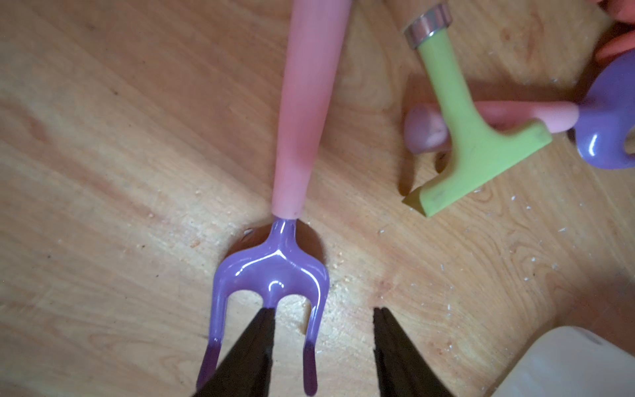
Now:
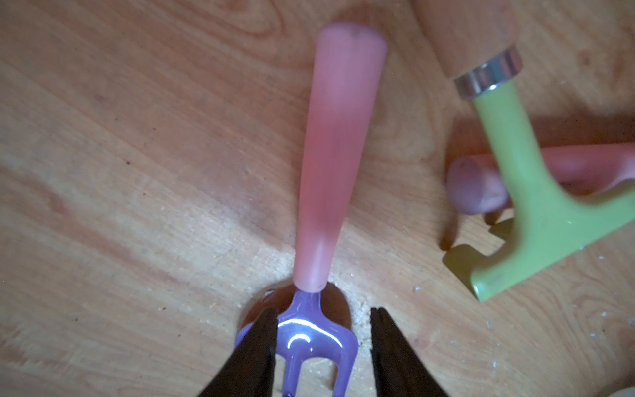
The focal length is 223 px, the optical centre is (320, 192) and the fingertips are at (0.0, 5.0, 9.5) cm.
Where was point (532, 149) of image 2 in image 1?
[463, 90]
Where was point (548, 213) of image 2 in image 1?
[476, 140]
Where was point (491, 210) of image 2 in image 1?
[436, 146]
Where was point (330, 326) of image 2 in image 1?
[305, 258]
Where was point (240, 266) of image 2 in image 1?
[221, 203]
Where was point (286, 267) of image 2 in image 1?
[265, 206]
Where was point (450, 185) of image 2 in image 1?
[406, 131]
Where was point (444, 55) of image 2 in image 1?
[395, 8]
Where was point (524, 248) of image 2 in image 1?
[459, 169]
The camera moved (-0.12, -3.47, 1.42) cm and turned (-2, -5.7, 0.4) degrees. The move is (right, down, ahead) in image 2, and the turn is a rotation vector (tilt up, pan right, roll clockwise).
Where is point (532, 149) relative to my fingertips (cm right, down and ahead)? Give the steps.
Same point in image 1: (463, 90)
Lens distortion: small
With the camera's turn undone = (463, 90) rotated by (2, 5.7, -0.4) degrees = (499, 71)
Disparity in y = 71 - 149 = -78 px
Pixels from centre = 71 - 192 = -121 px
Depth = (focal length * move down - pixels from centre * move ahead) / disparity = (223 * (-3.47) - (-121) * 1.42) / (-78) = (-773.81 - (-171.82)) / (-78) = -601.99 / (-78) = 7.7 cm
Right of the camera = (x - centre x) * depth / focal length = (532 - 320) * 7.7 / 223 = 7.3 cm
Down from the camera = (y - centre y) * depth / focal length = (149 - 192) * 7.7 / 223 = -1.5 cm
From the fingertips = (right, down, depth) - fingertips = (7.3, -1.5, 7.7) - (0.0, 5.0, 9.5) = (7.3, -6.5, -1.8) cm
Between the fingers? no
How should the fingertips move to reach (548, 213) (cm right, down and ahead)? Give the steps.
Same point in image 1: (476, 140)
Lens distortion: small
With the camera's turn undone = (476, 140) rotated by (2, 5.7, -0.4) degrees = (513, 126)
Disparity in y = 126 - 213 = -87 px
Pixels from centre = 126 - 192 = -66 px
Depth = (focal length * move down - pixels from centre * move ahead) / disparity = (223 * (-3.47) - (-66) * 1.42) / (-87) = (-773.81 - (-93.72)) / (-87) = -680.09 / (-87) = 7.8 cm
Right of the camera = (x - centre x) * depth / focal length = (548 - 320) * 7.8 / 223 = 8.0 cm
Down from the camera = (y - centre y) * depth / focal length = (213 - 192) * 7.8 / 223 = 0.7 cm
From the fingertips = (right, down, depth) - fingertips = (8.0, 0.7, 7.8) - (0.0, 5.0, 9.5) = (8.0, -4.3, -1.7) cm
Between the fingers? no
